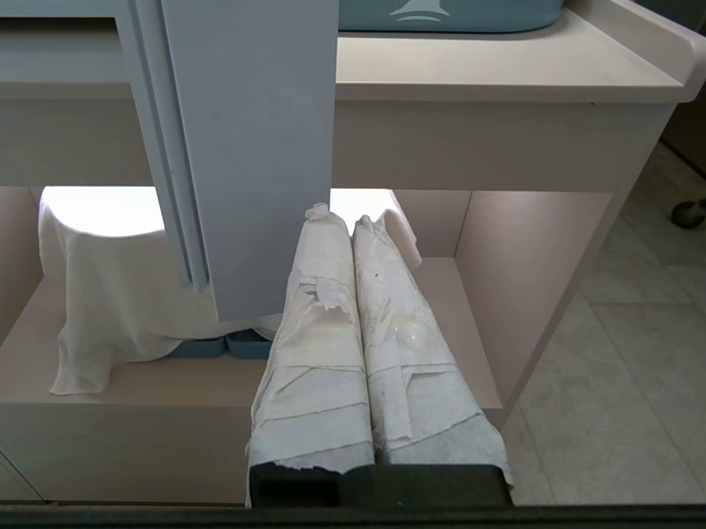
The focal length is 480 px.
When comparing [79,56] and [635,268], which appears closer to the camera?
[79,56]

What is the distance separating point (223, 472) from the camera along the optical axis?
854 mm

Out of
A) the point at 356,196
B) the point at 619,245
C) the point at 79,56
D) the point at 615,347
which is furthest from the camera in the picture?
the point at 619,245

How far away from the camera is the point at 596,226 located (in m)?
0.520

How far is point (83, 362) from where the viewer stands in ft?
2.289

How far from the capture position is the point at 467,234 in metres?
0.927

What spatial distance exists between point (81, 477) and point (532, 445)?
968mm

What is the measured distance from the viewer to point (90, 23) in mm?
459

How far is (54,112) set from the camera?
38.1 centimetres

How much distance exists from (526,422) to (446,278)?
1.580 ft

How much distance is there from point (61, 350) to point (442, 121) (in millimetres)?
681

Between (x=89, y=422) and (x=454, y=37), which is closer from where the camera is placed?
(x=454, y=37)

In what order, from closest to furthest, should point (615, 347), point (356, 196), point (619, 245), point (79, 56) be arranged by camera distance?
point (79, 56)
point (356, 196)
point (615, 347)
point (619, 245)

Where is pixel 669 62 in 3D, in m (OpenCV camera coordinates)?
(0.264, -0.170, 0.425)

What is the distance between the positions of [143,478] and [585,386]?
3.513 feet

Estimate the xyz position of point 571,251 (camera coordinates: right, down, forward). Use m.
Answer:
(0.245, -0.015, 0.565)

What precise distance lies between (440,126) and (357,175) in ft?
0.281

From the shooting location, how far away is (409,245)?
744 mm

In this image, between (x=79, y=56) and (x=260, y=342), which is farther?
(x=260, y=342)

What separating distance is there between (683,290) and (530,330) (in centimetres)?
118.2

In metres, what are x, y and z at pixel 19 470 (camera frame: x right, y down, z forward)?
(-0.614, 0.380, 0.821)

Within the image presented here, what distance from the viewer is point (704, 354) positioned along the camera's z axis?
1392 mm

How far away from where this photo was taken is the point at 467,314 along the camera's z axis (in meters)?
0.887
